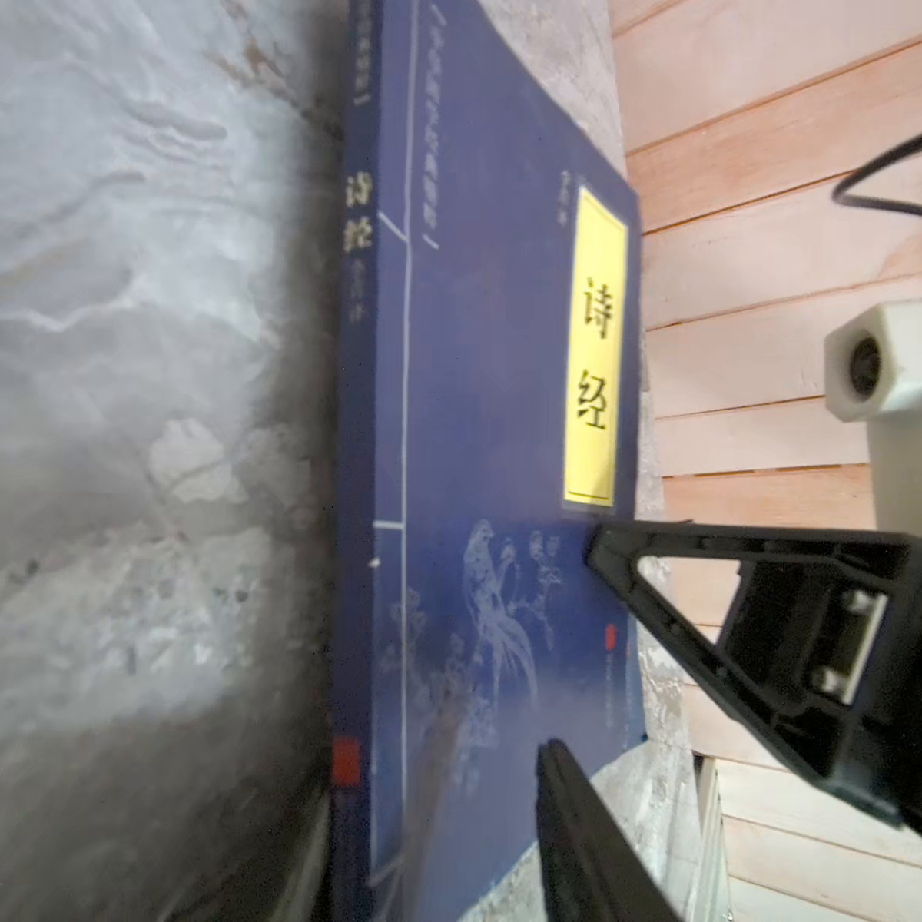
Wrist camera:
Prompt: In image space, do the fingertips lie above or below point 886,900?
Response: The fingertips appear above point 886,900 in the image.

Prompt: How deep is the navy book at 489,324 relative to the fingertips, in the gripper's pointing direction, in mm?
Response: About 58 millimeters along the axis.

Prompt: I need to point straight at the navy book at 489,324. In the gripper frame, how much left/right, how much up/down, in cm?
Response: Move the gripper 1.1 centimeters right and 6.3 centimeters up.

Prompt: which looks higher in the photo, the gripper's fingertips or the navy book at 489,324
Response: In the photo, the navy book at 489,324 appears higher than the gripper's fingertips.

